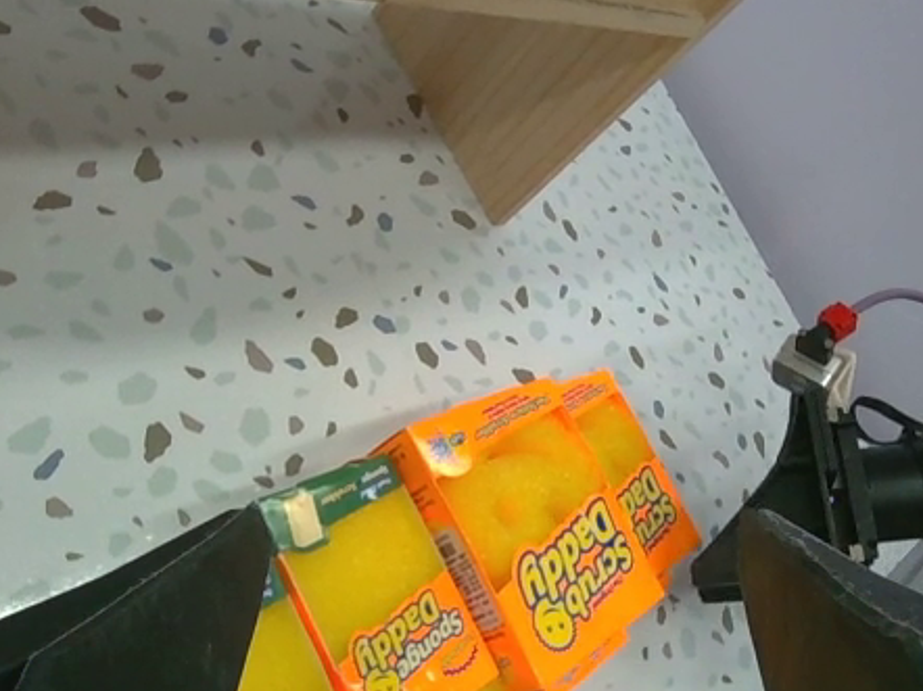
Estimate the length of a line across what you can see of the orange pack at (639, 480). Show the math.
True size ≈ 13.2 cm
Edges: (583, 376), (681, 558)
Apparent size = √((681 − 583)² + (558 − 376)²) = 207 px
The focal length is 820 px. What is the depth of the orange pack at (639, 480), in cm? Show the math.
Depth = focal length × true size / apparent size = 820 × 13.2 / 207 = 52.3 cm
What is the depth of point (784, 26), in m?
0.845
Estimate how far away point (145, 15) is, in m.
0.487
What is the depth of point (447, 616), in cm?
36.0
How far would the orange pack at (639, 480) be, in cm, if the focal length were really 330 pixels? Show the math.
Depth = focal length × true size / apparent size = 330 × 13.2 / 207 = 21.0 cm
